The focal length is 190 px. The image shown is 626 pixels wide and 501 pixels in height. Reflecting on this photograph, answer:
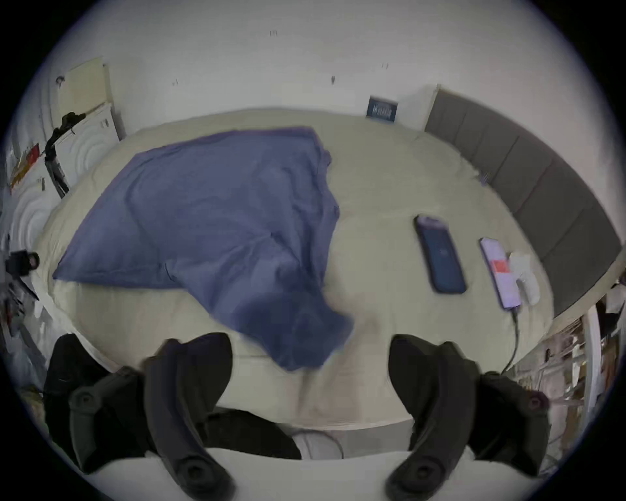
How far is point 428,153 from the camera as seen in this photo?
1.690 feet

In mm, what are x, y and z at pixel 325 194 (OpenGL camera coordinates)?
(21, 92, -294)

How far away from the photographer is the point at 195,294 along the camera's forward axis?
0.182m

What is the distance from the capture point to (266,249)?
0.727ft

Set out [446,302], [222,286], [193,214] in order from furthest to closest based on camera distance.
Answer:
1. [193,214]
2. [446,302]
3. [222,286]

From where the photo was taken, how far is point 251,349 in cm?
16.8

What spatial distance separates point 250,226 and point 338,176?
8.36 inches

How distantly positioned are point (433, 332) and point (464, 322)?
6.7 cm

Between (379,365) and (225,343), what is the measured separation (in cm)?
16.1

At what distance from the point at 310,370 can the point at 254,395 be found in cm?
6.3

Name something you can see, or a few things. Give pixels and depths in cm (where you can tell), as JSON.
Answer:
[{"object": "shirt", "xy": [219, 210], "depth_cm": 25.5}, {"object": "grey padded headboard", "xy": [542, 190]}]

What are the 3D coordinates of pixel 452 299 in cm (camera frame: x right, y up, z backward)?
(20.8, -7.2, -21.9)

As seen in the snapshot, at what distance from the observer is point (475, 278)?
0.241 m

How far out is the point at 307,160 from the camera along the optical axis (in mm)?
341

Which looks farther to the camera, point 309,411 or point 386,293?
point 386,293

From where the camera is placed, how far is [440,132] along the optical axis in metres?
0.662

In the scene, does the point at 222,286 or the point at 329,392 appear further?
the point at 222,286

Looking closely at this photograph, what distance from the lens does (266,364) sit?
0.161 metres
